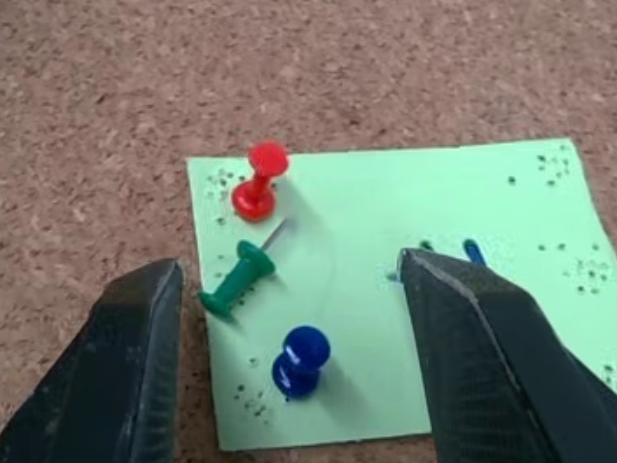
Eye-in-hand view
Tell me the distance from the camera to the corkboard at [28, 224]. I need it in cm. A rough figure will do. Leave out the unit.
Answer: 11
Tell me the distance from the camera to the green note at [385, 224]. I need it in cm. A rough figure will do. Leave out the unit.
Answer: 13
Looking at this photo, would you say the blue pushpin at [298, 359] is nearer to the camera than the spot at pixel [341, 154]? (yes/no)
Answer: yes
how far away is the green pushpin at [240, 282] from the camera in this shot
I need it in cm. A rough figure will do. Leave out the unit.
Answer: 11
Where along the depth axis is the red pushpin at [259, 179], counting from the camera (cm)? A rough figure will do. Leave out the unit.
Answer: 12
